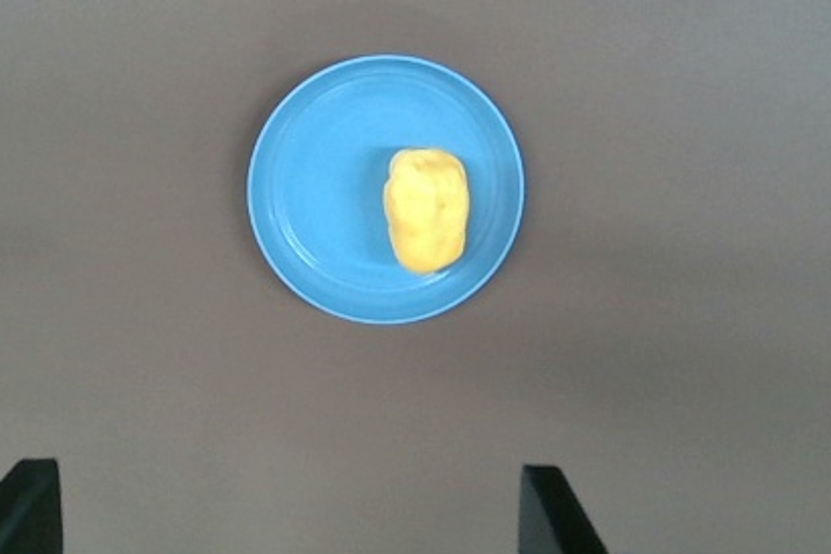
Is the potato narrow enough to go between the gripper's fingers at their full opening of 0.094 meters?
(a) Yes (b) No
(a)
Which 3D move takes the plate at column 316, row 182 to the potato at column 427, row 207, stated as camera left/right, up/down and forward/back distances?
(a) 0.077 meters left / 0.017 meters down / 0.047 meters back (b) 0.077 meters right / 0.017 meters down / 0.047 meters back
(b)
